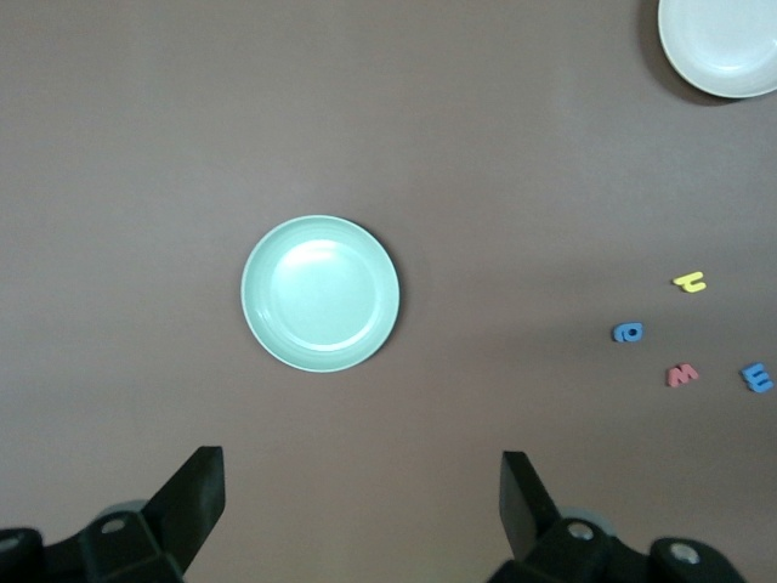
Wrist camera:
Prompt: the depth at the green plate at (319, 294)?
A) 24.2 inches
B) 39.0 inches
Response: A

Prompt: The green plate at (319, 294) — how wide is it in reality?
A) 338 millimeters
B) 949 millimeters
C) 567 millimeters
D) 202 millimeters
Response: D

